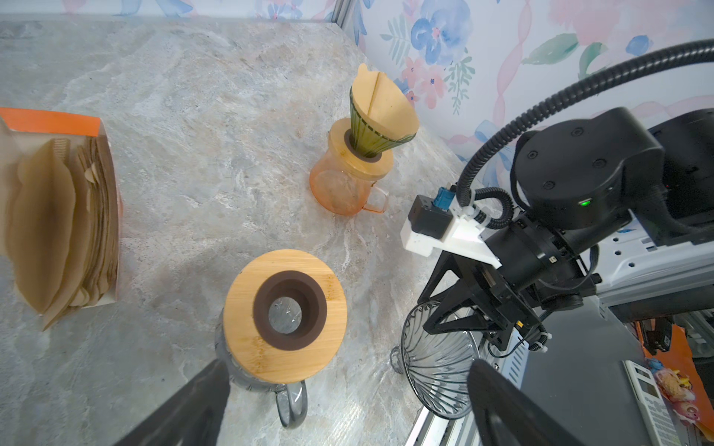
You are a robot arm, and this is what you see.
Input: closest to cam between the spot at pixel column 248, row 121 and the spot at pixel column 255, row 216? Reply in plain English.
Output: Pretty sure it's the spot at pixel column 255, row 216.
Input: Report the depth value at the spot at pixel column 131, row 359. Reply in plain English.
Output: Estimated at 23.2 centimeters.
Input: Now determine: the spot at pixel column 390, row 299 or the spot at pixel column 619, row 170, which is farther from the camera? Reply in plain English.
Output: Farther: the spot at pixel column 390, row 299
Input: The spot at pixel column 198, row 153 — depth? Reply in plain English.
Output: Approximately 35.6 centimeters.
